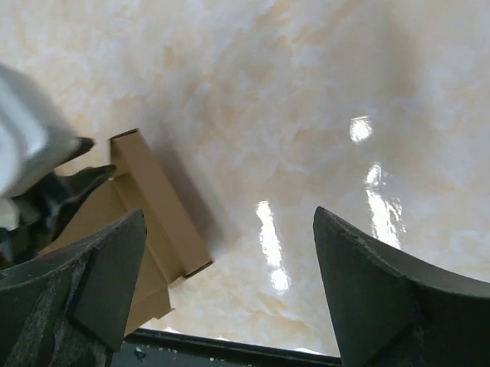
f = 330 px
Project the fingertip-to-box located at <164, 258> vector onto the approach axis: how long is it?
4.6 cm
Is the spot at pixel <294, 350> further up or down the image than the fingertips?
down
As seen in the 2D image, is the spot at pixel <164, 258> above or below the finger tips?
below
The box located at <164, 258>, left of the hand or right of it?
left
